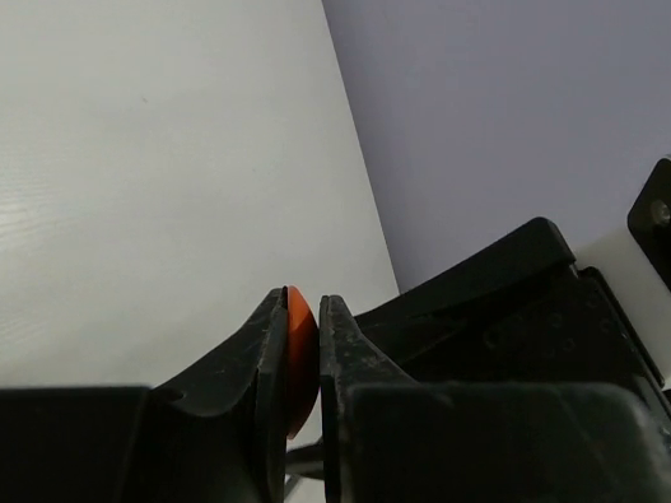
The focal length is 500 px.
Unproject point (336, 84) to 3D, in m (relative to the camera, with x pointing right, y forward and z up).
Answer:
(0.002, 0.715, 0.241)

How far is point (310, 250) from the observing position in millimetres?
561

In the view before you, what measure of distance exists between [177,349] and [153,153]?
148 mm

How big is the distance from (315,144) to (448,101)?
25.1 centimetres

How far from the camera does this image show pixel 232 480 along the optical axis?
60 millimetres

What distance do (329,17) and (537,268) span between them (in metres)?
0.721

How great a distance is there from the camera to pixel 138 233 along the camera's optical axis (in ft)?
1.141

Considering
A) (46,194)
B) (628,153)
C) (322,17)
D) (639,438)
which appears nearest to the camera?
(639,438)

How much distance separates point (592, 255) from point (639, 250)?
0.056 ft

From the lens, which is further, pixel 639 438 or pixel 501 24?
pixel 501 24

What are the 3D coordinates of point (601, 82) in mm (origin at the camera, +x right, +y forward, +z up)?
(356, 664, 227)

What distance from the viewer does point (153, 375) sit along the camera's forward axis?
33.8cm

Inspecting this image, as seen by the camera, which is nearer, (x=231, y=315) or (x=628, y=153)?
(x=231, y=315)

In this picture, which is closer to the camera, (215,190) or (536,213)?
(215,190)

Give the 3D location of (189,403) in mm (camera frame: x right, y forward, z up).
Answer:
(-21, 70, -21)

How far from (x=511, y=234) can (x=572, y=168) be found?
1.916 feet

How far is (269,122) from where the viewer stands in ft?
1.739

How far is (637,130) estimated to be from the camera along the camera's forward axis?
65.9 cm

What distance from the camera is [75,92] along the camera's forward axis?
12.65 inches

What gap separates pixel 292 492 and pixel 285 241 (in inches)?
9.43

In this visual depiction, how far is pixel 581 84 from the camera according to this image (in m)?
0.673

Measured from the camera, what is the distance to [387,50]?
0.764 metres

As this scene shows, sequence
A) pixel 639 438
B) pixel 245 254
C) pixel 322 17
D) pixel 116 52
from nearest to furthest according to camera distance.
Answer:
pixel 639 438 < pixel 116 52 < pixel 245 254 < pixel 322 17
